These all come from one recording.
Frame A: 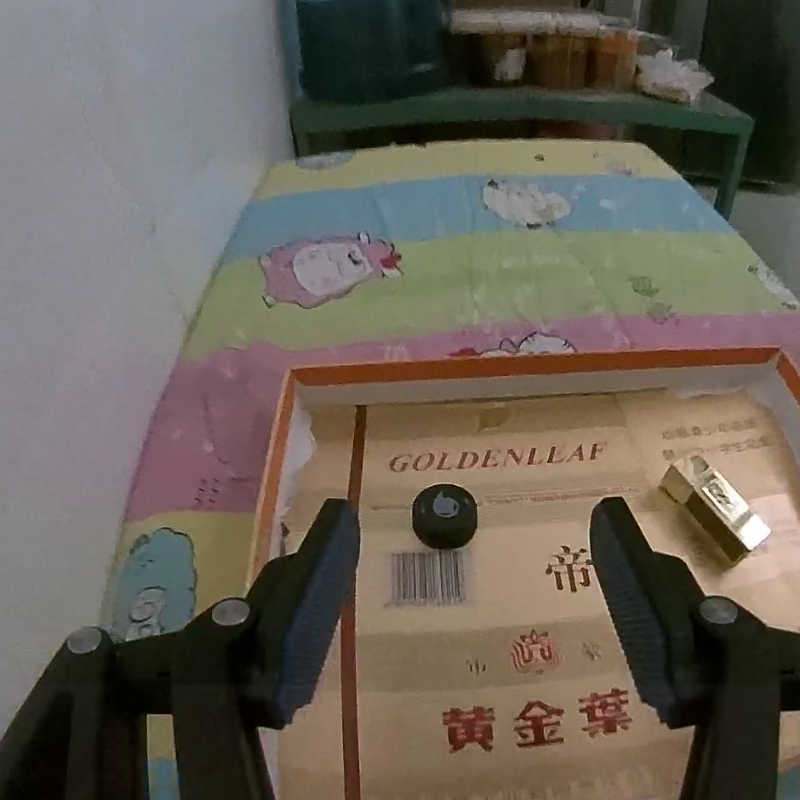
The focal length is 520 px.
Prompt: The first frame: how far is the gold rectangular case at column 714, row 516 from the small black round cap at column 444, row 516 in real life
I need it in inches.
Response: 5.0 in

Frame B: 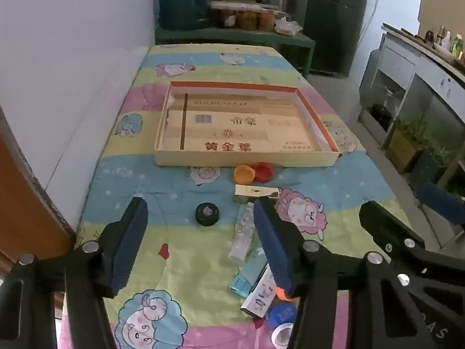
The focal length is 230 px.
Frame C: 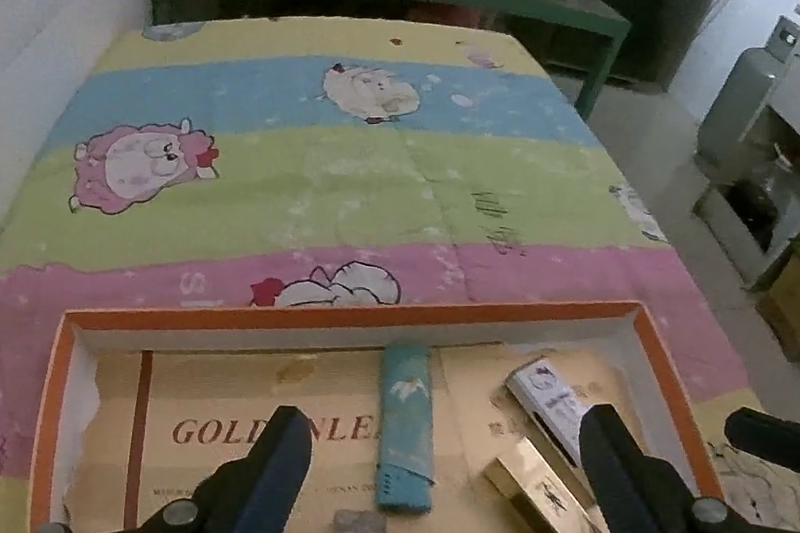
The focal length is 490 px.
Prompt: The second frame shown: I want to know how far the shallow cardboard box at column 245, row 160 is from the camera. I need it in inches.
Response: 13.2 in

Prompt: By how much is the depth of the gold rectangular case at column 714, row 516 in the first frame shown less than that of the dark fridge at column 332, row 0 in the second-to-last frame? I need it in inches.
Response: 53.9 in

